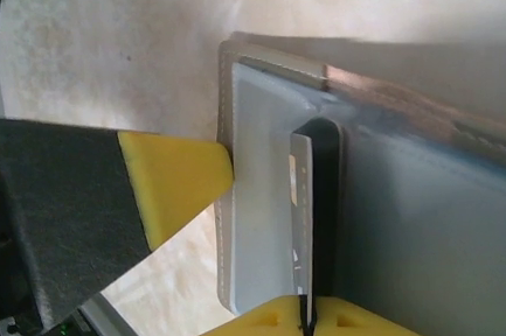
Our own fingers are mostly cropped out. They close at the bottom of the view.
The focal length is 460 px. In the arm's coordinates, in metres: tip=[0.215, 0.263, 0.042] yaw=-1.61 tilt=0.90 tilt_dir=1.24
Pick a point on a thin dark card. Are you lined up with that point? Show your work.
Thin dark card: pixel (316, 214)
Going straight down, the gripper lands at: (379, 287)
Offset right in the image ~ -0.011 m
Offset up in the image ~ 0.018 m
Image right, in the arm's axes = (cos(yaw), sin(yaw)) = (cos(-1.61), sin(-1.61)) = (-0.039, -0.999)
Image up, in the arm's axes = (-sin(yaw), cos(yaw)) = (0.999, -0.039)
Move = offset right * image right + offset up * image up = -0.011 * (-0.039, -0.999) + 0.018 * (0.999, -0.039) = (0.018, 0.010) m
Target = tip + move = (0.215, 0.263) + (0.018, 0.010) = (0.233, 0.273) m
Length of the move = sqrt(0.018**2 + 0.010**2) = 0.021 m
Lined up (within 0.02 m)? 0.021 >= 0.02, so no
